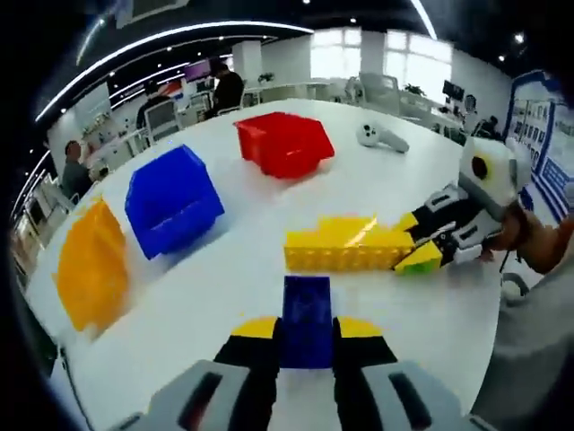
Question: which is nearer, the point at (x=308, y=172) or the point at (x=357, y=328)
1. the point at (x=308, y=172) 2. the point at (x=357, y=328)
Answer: 2

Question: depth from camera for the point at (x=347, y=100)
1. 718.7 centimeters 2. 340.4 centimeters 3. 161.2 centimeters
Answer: 2

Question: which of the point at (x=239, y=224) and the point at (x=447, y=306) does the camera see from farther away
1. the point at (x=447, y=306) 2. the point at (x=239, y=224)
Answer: 2

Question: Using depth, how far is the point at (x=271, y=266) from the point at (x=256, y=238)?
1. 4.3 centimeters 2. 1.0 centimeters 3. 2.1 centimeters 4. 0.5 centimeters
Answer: 1

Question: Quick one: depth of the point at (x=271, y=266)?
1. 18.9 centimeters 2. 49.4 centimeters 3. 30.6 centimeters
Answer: 1

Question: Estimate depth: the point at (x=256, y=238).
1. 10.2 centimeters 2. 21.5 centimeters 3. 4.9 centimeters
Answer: 2

